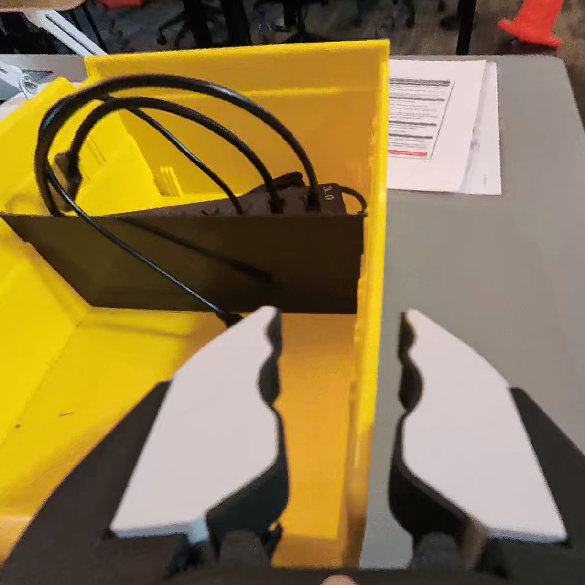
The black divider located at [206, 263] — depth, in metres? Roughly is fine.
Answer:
0.23
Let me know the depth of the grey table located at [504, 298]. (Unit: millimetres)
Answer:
232
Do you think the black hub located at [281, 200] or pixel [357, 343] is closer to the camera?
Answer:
pixel [357, 343]
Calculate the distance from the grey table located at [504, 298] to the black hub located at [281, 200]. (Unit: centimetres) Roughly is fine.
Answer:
15
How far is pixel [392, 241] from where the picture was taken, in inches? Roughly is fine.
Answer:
11
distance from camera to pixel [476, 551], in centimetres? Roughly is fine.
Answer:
6
